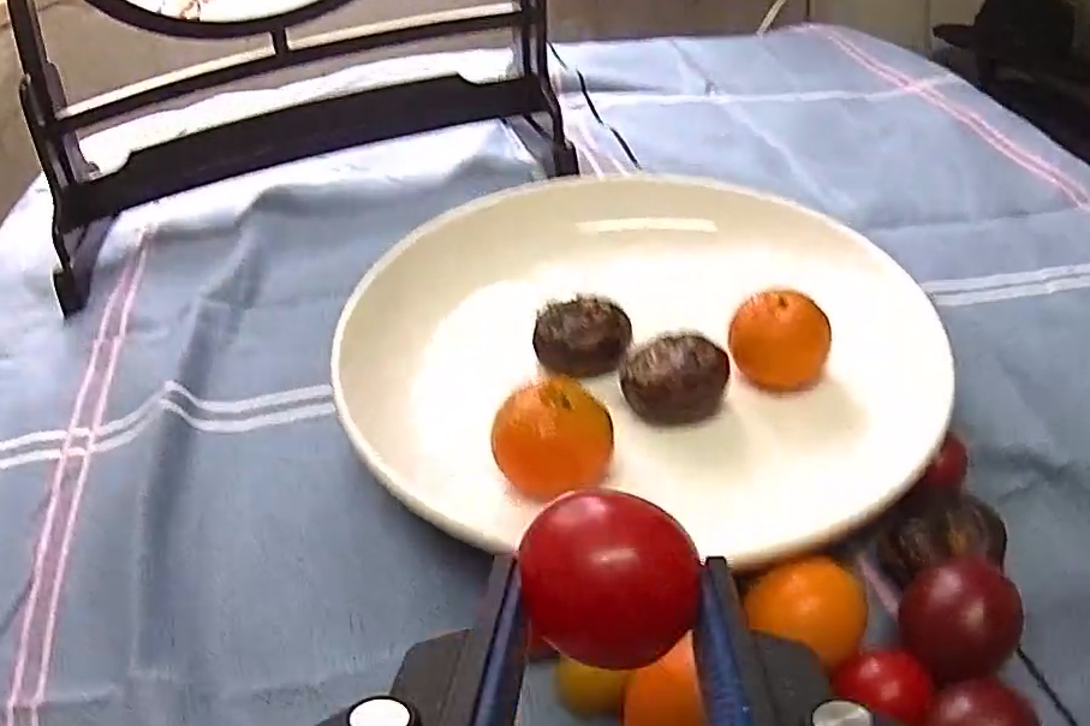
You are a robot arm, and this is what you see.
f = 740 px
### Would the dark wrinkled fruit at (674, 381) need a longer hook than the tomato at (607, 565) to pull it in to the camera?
Yes

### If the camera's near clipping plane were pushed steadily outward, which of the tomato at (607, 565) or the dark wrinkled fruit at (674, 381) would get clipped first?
The tomato

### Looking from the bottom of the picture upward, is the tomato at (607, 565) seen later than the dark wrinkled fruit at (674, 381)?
No

